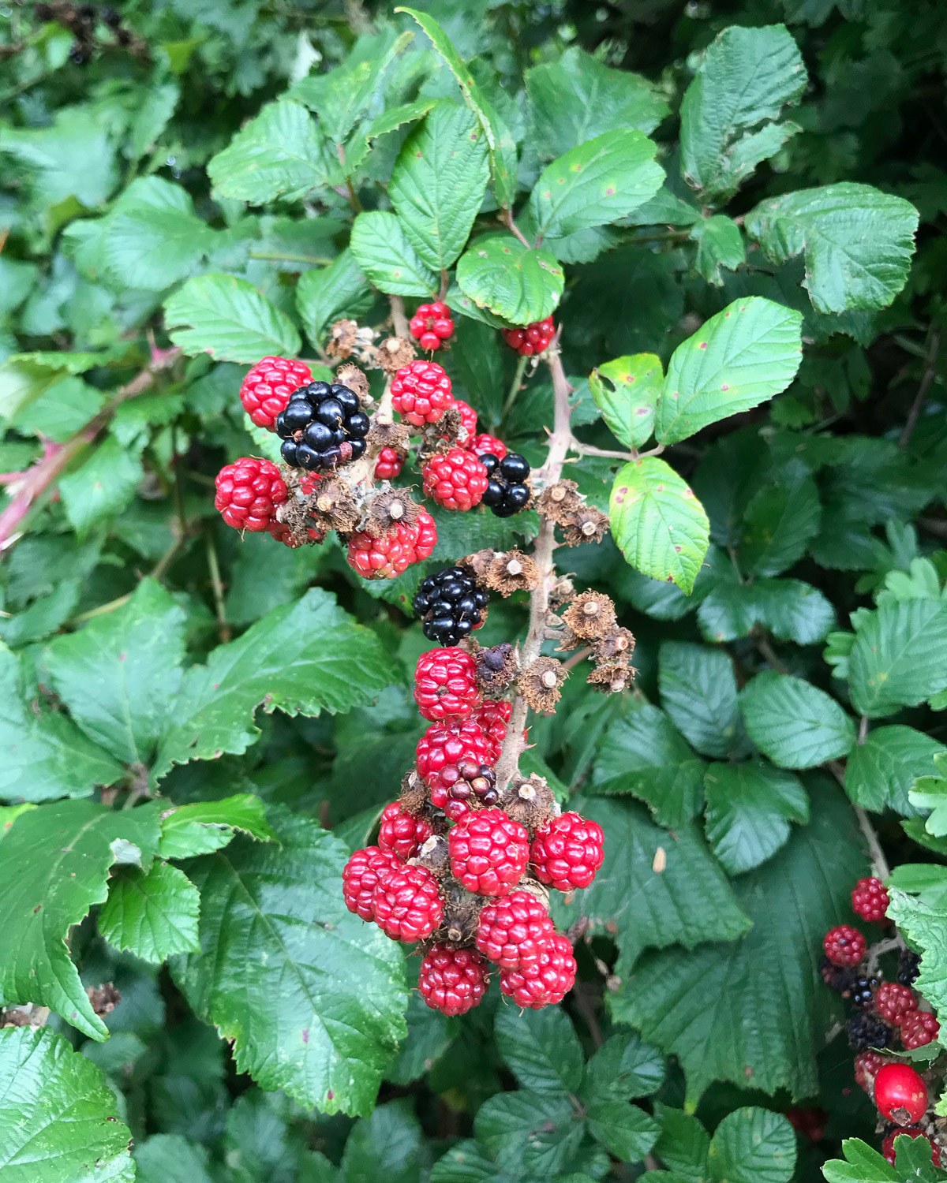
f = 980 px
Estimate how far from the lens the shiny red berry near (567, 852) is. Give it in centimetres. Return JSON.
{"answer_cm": 20.3}
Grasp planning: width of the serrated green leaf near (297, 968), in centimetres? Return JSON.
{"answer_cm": 5.3}
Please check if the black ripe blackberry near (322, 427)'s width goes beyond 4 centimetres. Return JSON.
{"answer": false}
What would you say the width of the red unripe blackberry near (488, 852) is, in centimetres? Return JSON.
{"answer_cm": 1.6}
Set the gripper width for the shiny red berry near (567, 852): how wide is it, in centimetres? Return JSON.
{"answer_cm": 1.6}
